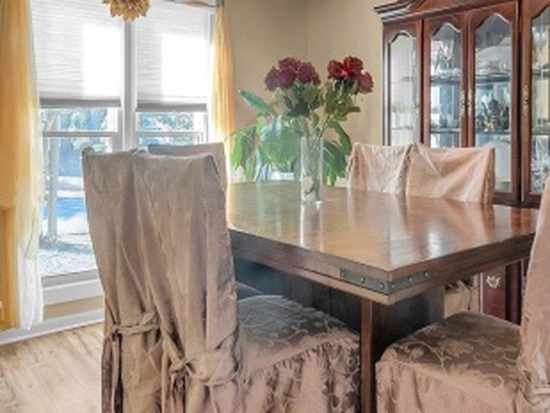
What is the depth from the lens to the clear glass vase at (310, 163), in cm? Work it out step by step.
Opposite edges: (312, 132), (312, 202)
Actual size across the view ≈ 27.6 cm
Size in the image = 202 − 132 = 70 px
Focal length ≈ 580 px
Distance from the camera = focal length × actual size / size in the image = 580 × 27.6 / 70 = 228.7 cm
